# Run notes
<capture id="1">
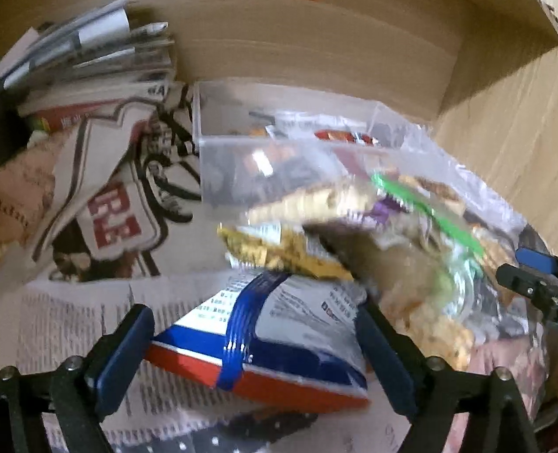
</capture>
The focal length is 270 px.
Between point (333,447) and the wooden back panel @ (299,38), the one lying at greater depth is the wooden back panel @ (299,38).
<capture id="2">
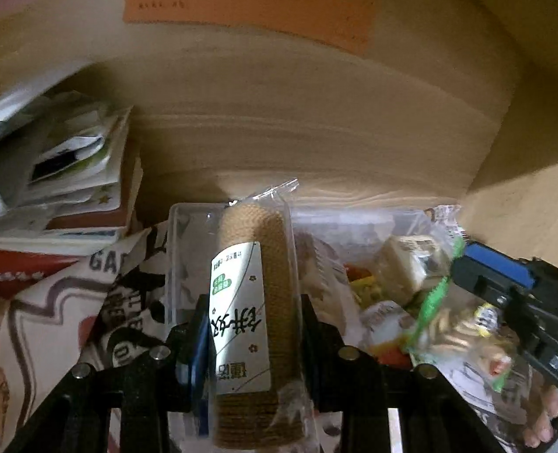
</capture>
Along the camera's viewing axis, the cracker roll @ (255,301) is 9.3 cm out.
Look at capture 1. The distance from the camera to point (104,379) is 5.5 cm.
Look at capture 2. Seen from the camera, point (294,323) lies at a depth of 9.6 cm.
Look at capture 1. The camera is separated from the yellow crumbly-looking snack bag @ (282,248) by 12.8 cm.
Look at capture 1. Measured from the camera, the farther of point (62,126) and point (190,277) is point (62,126).
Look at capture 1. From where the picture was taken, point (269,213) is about 15.7 cm away.
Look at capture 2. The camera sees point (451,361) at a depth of 13.8 cm.
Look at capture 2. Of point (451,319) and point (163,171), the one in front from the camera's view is point (451,319).
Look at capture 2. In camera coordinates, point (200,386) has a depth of 7.3 cm.
